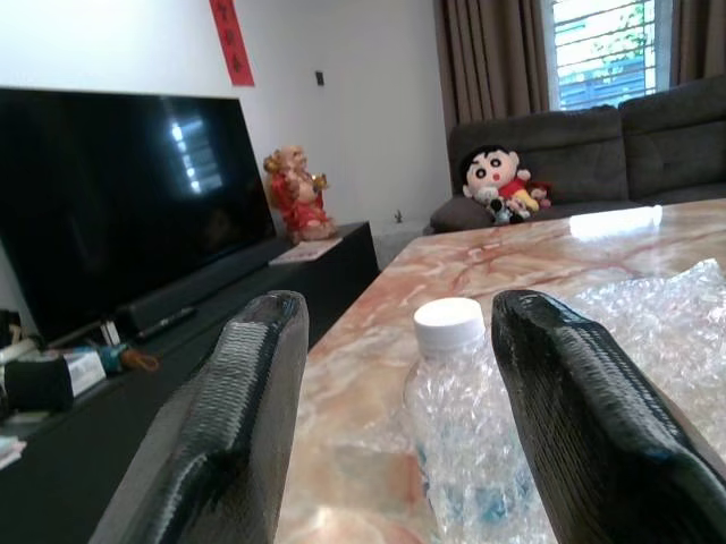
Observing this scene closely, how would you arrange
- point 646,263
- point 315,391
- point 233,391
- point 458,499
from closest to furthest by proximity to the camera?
1. point 233,391
2. point 458,499
3. point 315,391
4. point 646,263

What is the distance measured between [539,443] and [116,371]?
3.539ft

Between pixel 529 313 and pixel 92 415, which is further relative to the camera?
pixel 92 415

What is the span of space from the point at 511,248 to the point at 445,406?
1.926ft

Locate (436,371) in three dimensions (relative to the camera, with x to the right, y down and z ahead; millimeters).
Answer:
(31, 43, 201)

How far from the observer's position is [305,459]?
13.71 inches

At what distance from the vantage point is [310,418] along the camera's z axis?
1.318 ft

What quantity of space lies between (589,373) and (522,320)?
0.022m

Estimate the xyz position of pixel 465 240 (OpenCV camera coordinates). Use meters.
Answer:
(0.187, -0.061, 0.852)

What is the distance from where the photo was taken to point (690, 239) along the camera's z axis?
0.611m

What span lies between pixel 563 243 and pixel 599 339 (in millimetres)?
698

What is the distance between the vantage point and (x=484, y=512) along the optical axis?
0.196 m

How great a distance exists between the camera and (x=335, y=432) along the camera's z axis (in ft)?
1.225

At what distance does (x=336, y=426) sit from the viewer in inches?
15.03

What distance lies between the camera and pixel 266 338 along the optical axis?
7.0cm

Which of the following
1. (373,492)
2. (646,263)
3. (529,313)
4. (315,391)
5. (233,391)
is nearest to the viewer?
(233,391)

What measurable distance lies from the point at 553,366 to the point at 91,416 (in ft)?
3.377

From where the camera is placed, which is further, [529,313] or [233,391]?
[529,313]

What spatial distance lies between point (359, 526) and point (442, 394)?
0.131 meters

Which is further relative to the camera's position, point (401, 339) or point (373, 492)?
point (401, 339)

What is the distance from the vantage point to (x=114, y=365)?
97.8 centimetres

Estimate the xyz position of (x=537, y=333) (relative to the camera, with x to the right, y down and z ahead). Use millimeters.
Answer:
(29, 10, 77)

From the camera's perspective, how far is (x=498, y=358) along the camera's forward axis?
10.2cm
